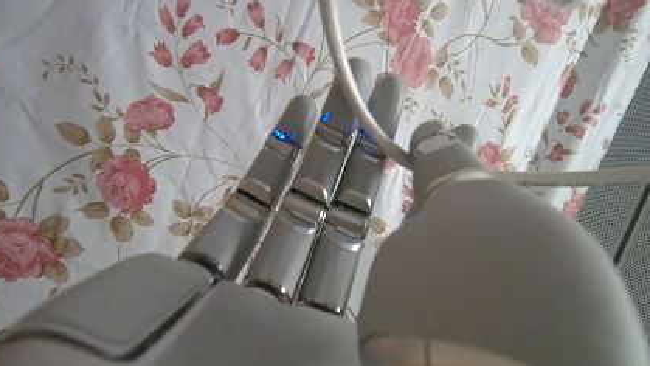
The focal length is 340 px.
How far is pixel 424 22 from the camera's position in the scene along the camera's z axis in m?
0.41

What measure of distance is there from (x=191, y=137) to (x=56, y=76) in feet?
0.37

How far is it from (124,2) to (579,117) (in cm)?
57.5

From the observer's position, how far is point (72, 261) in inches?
12.32

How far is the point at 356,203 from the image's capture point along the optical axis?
0.387ft

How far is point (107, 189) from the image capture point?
1.045ft

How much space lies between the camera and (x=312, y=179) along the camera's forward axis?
0.390 ft

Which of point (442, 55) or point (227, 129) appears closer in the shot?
point (227, 129)

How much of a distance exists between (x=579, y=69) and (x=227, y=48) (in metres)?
0.50

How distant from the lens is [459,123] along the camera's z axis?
1.445 ft

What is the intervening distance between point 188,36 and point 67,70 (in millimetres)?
104

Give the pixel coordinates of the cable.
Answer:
(338, 53)

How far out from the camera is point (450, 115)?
436 millimetres

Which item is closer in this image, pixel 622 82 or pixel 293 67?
pixel 293 67

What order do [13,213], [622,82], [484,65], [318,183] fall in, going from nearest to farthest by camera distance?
[318,183] → [13,213] → [484,65] → [622,82]

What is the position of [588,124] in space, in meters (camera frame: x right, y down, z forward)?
(0.376, -0.074, 0.505)

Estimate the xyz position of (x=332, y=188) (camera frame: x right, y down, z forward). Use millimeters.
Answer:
(3, 2, 121)

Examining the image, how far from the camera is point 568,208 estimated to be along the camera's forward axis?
53.5 centimetres
